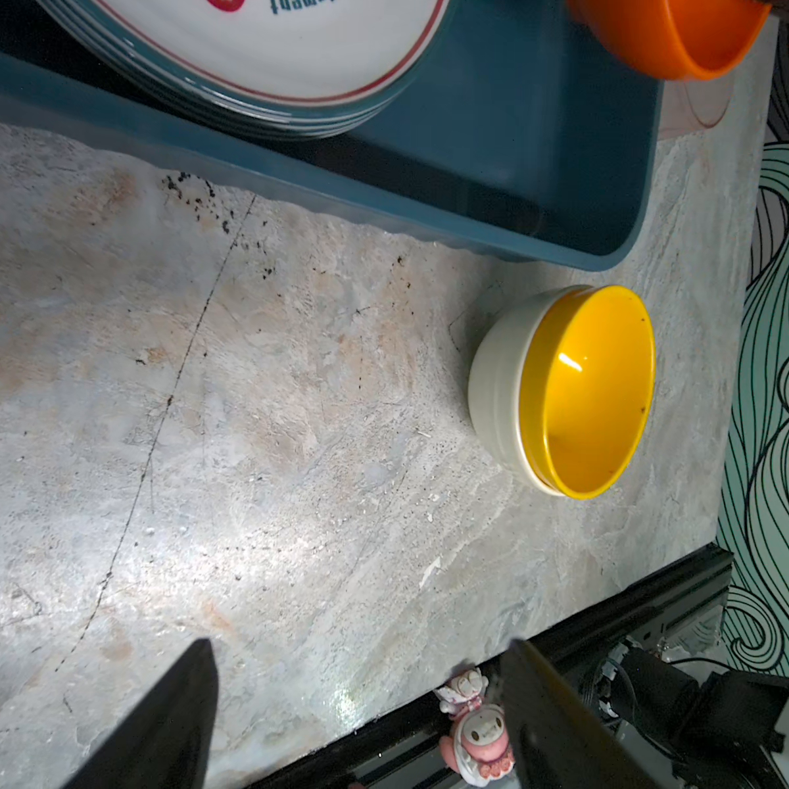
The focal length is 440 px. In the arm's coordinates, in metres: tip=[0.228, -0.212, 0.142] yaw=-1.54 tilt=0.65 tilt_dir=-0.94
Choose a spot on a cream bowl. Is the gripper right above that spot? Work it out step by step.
Cream bowl: pixel (496, 390)
Going straight down, the gripper lands at: (198, 492)
Gap right in the image ≈ 0.147 m
Gap up in the image ≈ 0.041 m
Image right, in the arm's axes = (cos(yaw), sin(yaw)) = (cos(-1.54), sin(-1.54)) = (0.031, -1.000)
Image up, in the arm's axes = (-sin(yaw), cos(yaw)) = (1.000, 0.031)
Move = gap right × image right + gap up × image up = 0.147 × (0.031, -1.000) + 0.041 × (1.000, 0.031) = (0.046, -0.146) m
Target = tip + move = (0.228, -0.212) + (0.046, -0.146) = (0.274, -0.358) m
Length of the move = √(0.046² + (-0.146)²) = 0.153 m
Lined up (within 0.02 m)? 0.153 ≥ 0.02, so no
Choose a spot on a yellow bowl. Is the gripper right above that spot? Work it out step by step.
Yellow bowl: pixel (590, 390)
Going straight down, the gripper lands at: (198, 492)
Gap right in the image ≈ 0.240 m
Gap up in the image ≈ 0.037 m
Image right, in the arm's axes = (cos(yaw), sin(yaw)) = (cos(-1.54), sin(-1.54)) = (0.031, -1.000)
Image up, in the arm's axes = (-sin(yaw), cos(yaw)) = (1.000, 0.031)
Move = gap right × image right + gap up × image up = 0.240 × (0.031, -1.000) + 0.037 × (1.000, 0.031) = (0.044, -0.239) m
Target = tip + move = (0.228, -0.212) + (0.044, -0.239) = (0.272, -0.451) m
Length of the move = √(0.044² + (-0.239)²) = 0.243 m
Lined up (within 0.02 m)? 0.243 ≥ 0.02, so no
